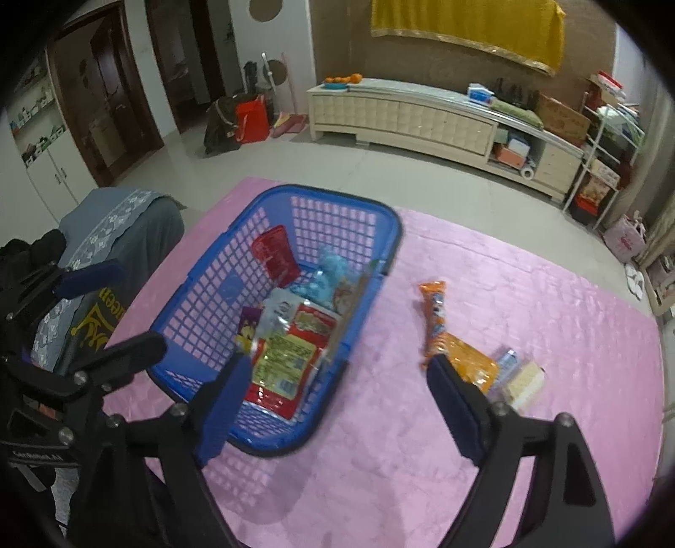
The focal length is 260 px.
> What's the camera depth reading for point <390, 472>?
219mm
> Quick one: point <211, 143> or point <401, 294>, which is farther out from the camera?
point <211, 143>
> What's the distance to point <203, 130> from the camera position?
2004mm
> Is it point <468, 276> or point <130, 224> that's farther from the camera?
point <130, 224>
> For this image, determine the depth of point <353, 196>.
271mm
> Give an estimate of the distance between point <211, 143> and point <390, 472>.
2008mm
